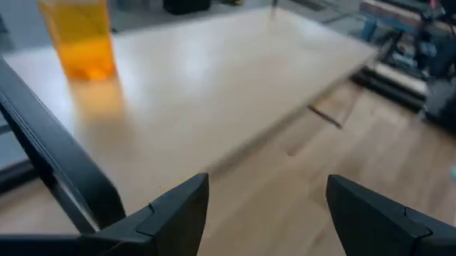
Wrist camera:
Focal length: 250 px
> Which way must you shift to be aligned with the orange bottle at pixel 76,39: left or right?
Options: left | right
left
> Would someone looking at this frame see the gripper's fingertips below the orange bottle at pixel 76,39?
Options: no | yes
yes
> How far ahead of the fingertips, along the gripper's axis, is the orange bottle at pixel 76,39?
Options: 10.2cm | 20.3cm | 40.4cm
10.2cm
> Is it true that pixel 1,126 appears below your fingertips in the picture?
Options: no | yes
no
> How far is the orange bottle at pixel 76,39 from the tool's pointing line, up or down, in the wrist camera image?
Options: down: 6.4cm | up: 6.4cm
up: 6.4cm
